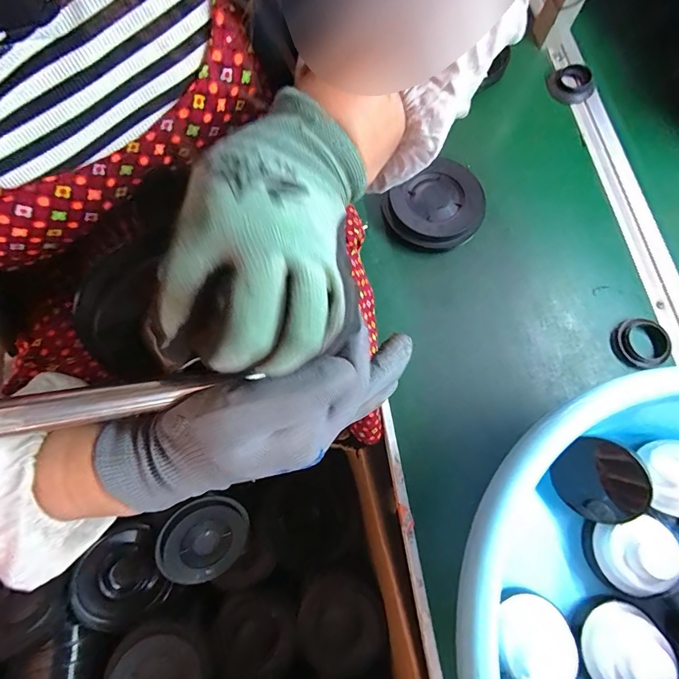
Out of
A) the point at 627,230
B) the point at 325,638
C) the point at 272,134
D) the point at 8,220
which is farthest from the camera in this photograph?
the point at 325,638

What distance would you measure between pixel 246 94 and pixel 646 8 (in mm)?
601

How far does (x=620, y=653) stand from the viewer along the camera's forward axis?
317 mm

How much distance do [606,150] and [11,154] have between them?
0.587 meters

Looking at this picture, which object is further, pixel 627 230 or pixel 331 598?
pixel 331 598

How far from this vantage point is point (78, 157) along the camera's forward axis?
204 mm

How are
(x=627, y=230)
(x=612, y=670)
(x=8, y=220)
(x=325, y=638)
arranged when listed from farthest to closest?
(x=325, y=638), (x=627, y=230), (x=612, y=670), (x=8, y=220)

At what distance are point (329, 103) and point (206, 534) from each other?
0.530 metres

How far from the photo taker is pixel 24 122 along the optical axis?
0.186 m

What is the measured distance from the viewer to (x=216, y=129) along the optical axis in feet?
0.787

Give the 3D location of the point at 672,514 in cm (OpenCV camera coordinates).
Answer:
(29.2, 15.4, 34.1)

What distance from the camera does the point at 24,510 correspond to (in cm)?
19.8

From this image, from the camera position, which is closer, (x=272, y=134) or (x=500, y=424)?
(x=272, y=134)

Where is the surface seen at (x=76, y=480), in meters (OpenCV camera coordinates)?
(-0.140, 0.075, 0.207)

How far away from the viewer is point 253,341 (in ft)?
0.490

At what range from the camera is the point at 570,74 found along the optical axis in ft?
1.632

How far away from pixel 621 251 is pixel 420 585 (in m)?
0.434

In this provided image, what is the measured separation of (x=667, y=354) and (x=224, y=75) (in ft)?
1.599

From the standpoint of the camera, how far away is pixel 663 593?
1.085 ft

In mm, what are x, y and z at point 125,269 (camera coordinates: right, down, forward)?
(-122, -40, 221)

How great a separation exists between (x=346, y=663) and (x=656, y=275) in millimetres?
610

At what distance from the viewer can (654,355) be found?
1.373 ft
